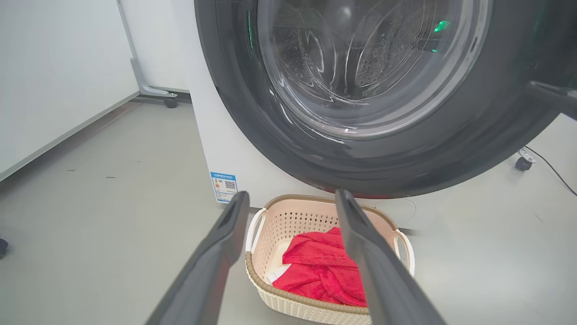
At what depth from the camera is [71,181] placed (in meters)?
0.56

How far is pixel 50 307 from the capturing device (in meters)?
0.36

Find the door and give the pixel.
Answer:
[370, 90]
